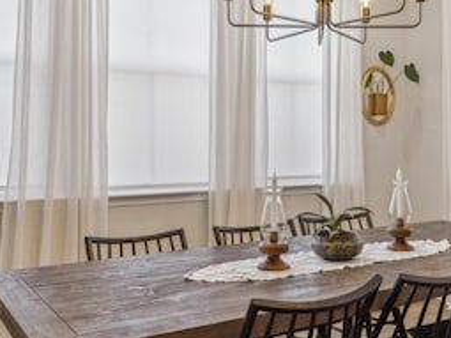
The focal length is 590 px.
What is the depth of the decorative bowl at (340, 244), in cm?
249.0
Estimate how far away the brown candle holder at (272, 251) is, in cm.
237.3
